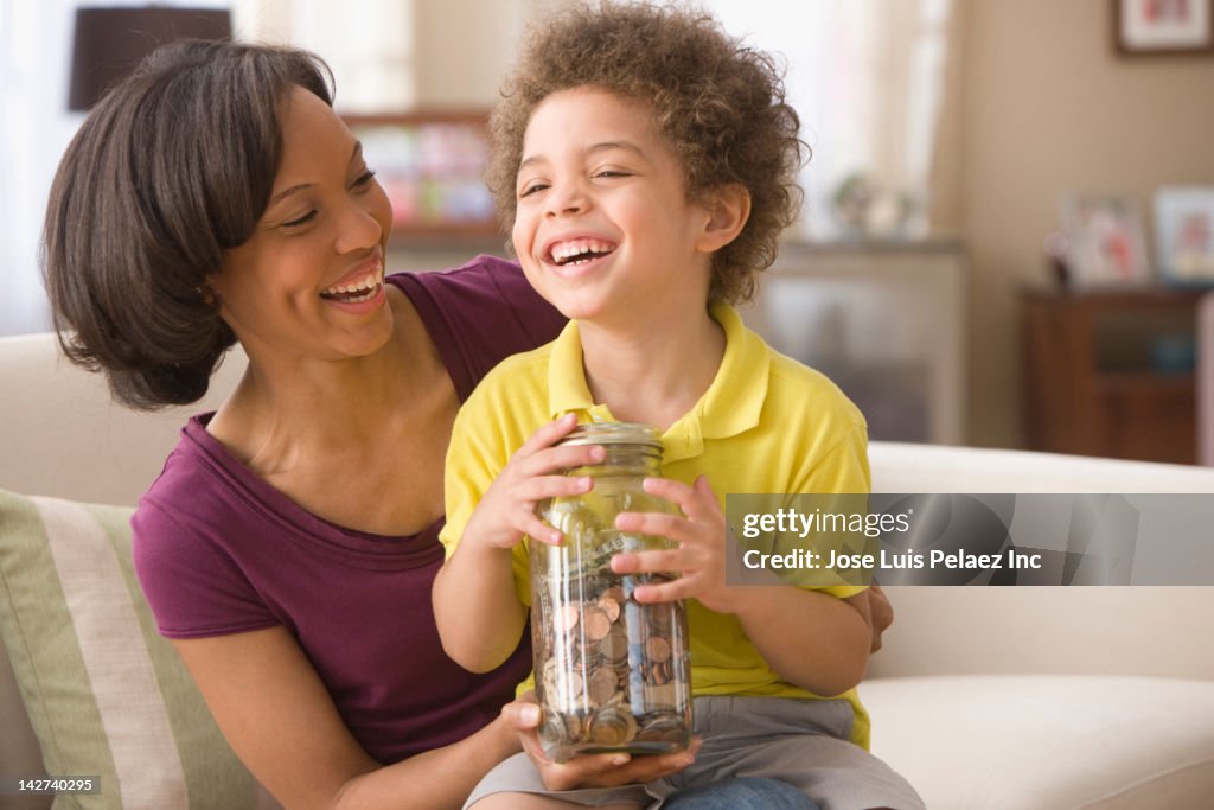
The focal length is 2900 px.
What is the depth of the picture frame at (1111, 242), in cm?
638.0
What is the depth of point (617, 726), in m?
1.758
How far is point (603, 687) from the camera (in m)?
1.753
